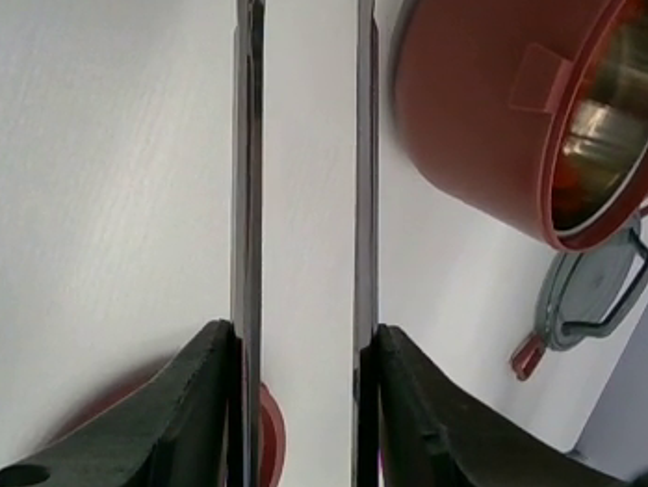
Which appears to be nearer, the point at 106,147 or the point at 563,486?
the point at 563,486

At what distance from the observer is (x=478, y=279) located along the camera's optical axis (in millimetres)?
505

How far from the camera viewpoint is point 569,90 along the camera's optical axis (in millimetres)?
273

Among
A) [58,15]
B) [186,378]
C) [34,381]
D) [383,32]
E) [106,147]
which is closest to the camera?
[186,378]

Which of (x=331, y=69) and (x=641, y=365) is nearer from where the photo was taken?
(x=331, y=69)

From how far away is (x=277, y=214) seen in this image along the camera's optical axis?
33.4cm

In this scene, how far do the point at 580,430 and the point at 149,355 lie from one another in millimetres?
693

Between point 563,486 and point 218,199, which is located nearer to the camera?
point 563,486

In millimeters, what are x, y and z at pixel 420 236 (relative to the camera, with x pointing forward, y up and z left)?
(431, 4, -57)

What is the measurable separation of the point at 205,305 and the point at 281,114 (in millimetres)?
92

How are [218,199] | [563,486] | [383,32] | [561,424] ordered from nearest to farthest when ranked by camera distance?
[563,486] < [218,199] < [383,32] < [561,424]

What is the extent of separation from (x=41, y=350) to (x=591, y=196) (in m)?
0.28

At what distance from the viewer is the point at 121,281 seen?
287mm

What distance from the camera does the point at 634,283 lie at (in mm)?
614

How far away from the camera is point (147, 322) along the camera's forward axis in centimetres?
30.7

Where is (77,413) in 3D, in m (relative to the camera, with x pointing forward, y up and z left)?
(0.301, -0.071, 0.103)

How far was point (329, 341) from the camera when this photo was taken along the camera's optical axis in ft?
1.35

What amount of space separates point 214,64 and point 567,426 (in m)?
0.69

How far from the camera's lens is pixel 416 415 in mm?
99

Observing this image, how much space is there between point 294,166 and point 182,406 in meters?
0.24

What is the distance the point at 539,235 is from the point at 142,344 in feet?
0.59

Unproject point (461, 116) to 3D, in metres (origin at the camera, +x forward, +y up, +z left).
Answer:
(0.311, 0.055, -0.059)

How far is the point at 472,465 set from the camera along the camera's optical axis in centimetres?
7.5
